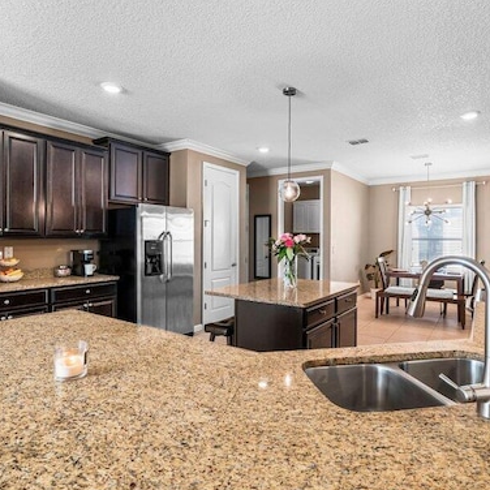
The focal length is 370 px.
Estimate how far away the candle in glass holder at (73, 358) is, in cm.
107.4
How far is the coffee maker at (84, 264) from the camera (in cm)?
414.8
